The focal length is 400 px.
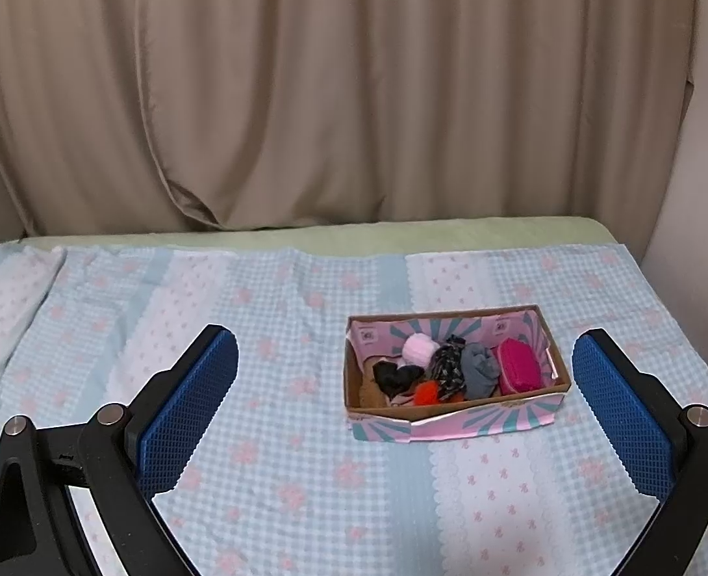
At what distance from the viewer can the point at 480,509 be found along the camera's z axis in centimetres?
49.7

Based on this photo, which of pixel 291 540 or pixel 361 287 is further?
pixel 361 287

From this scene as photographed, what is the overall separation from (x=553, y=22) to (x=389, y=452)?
939 mm

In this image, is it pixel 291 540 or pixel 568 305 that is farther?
pixel 568 305

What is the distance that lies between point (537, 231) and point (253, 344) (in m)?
0.77

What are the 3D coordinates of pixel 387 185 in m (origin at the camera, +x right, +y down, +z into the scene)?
(0.085, -0.264, 1.011)

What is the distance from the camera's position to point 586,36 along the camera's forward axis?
0.68 m

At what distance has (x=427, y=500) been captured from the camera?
0.52 m

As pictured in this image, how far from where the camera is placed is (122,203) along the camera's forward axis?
1.00m

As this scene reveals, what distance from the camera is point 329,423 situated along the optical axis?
640mm

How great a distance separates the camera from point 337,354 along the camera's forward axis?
75.0 centimetres

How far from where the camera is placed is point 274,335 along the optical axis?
0.80 meters

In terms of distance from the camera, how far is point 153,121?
832 mm

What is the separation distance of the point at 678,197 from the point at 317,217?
0.97 m

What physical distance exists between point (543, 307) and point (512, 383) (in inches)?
10.39

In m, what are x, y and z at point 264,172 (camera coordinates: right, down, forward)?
(-0.225, -0.277, 0.944)

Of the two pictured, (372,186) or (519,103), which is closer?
(519,103)

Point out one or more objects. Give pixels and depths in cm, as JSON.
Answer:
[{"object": "bed", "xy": [290, 469], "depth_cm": 58.0}, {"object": "magenta pouch", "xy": [519, 366], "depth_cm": 61.2}, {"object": "grey sock", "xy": [479, 368], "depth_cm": 61.4}, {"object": "pale pink ball", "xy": [420, 348], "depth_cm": 64.6}]
